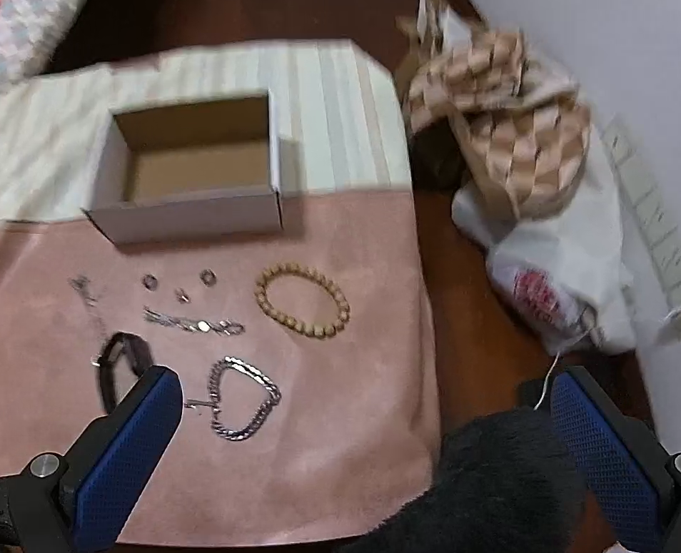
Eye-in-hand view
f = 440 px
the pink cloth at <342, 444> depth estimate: 342 mm
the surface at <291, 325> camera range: 376 mm
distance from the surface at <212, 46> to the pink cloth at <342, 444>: 1209 mm
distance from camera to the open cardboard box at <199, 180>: 431 mm
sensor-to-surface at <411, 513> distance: 283 mm
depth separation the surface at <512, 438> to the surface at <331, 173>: 136 mm
